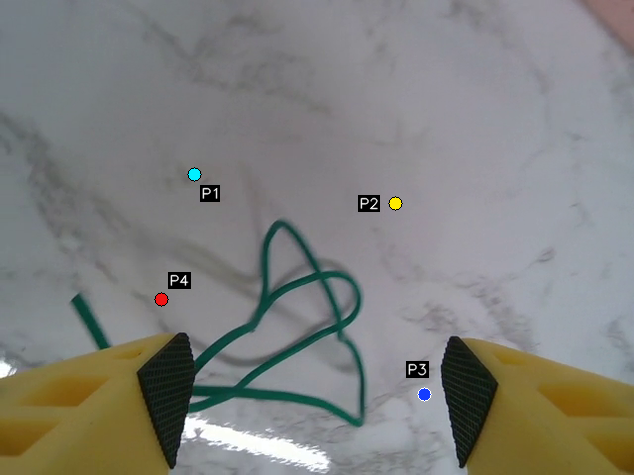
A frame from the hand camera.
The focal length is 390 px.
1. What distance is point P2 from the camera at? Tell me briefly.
Somewhere near 0.175 m.
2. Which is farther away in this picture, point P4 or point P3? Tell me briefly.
It's point P3.
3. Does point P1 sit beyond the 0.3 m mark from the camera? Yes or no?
no
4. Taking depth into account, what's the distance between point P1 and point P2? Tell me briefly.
They're about 0.088 m apart.
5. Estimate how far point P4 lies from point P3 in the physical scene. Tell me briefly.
0.133 m or so.
